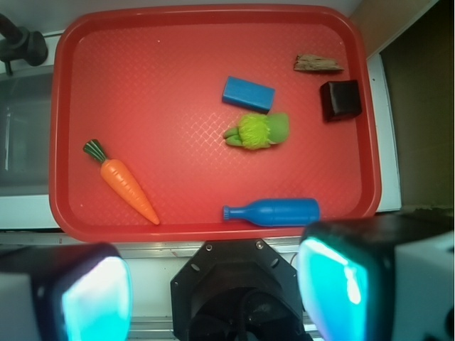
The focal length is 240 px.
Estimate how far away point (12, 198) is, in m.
0.31
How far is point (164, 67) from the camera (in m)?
0.33
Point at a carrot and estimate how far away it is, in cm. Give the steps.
Pixel: (125, 184)
Endpoints: (87, 142), (158, 219)
Apparent span = √((158 − 87)² + (219 − 142)²) = 105 px
True span ≈ 13.9 cm
Distance from the camera = focal length × true span ÷ apparent span = 240 × 13.9 ÷ 105 = 31.8 cm
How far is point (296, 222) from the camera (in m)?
0.28
